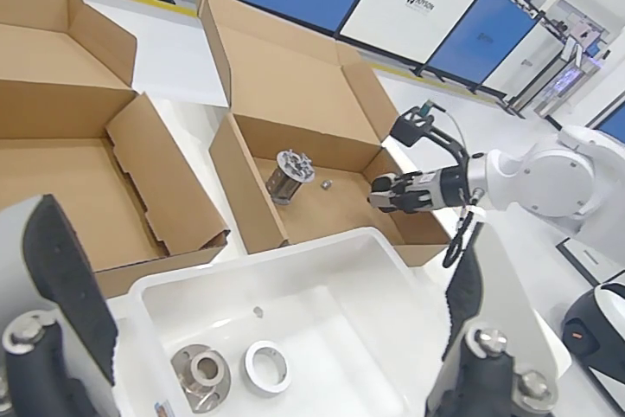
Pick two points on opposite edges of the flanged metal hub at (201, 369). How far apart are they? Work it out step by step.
Physical size ≈ 5.6 cm
Edge pixels: (190, 344), (218, 406)
Size in pixels = sqrt((218 - 190)^2 + (406 - 344)^2) = 68 px
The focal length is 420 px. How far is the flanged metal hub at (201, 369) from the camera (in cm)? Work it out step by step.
Depth = focal length * physical size / size in pixels = 420 * 5.6 / 68 = 34.6 cm
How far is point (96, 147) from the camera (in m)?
0.49
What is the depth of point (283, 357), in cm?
40.4
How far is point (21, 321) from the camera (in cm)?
8.3
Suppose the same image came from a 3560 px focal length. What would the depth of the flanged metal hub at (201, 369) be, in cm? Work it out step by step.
Depth = focal length * physical size / size in pixels = 3560 * 5.6 / 68 = 293.2 cm
